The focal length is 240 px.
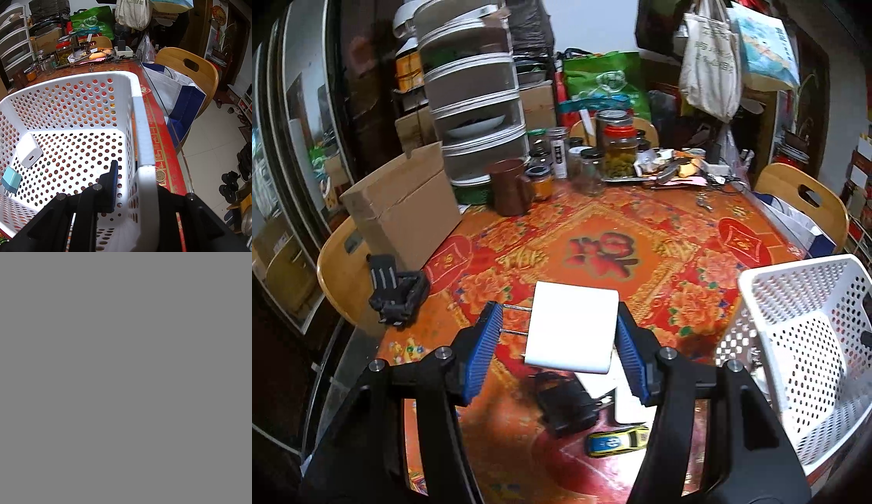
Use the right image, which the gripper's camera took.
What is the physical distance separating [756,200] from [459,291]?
77.5 cm

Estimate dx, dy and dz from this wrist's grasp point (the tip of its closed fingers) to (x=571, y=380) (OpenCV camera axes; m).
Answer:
(0.017, 0.110, 0.092)

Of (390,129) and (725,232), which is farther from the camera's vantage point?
(390,129)

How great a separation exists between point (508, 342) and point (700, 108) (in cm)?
94.9

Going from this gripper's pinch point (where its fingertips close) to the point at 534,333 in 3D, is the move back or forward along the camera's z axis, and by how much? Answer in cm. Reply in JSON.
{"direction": "back", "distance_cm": 2.5}

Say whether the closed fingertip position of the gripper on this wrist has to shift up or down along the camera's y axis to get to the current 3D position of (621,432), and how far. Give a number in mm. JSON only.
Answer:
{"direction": "down", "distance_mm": 145}

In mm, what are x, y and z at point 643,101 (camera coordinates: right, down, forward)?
(417, -675, 929)

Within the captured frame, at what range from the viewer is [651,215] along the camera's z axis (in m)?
0.49

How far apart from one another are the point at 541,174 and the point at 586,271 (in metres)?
0.28

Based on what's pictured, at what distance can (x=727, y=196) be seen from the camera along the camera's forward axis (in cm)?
52.2

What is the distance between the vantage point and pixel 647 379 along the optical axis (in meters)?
0.07

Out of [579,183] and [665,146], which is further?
[665,146]

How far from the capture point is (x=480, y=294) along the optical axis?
371 millimetres

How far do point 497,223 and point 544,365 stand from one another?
1.506 feet

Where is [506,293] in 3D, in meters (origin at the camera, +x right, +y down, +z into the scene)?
(-0.079, 0.077, 0.368)

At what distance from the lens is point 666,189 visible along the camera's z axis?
57.1 cm

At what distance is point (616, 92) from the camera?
0.90m

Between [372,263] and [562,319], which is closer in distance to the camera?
[562,319]

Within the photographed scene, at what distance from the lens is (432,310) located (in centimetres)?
34.9

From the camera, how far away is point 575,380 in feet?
0.73

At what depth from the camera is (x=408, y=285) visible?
359 millimetres

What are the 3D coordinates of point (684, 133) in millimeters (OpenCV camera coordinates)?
(615, -529, 927)

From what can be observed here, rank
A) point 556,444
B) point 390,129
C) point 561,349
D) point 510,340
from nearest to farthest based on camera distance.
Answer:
point 561,349 < point 556,444 < point 510,340 < point 390,129

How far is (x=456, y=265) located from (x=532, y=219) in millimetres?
197

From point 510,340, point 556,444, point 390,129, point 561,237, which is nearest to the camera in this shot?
point 556,444

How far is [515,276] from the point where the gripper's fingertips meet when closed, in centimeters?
27.2

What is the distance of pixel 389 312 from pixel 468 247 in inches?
8.61
